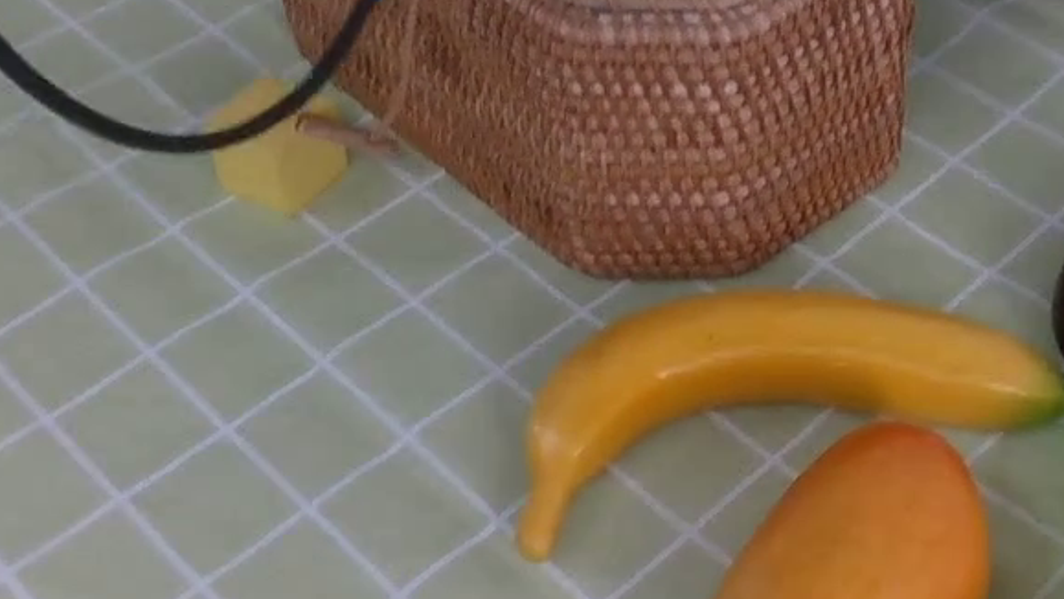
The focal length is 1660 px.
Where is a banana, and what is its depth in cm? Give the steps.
Position in the image: (747, 346)
Opposite edges: (528, 453), (985, 325)
Size in the image = √((985 − 528)² + (453 − 325)²) = 475 px
Actual size ≈ 15.8 cm
Depth = focal length × actual size ÷ size in the image = 1660 × 15.8 ÷ 475 = 55.2 cm
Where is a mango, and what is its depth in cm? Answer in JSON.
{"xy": [853, 590], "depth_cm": 45.8}
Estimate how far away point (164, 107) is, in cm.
69.5
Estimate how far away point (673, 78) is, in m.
0.546
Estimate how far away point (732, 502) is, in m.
0.542
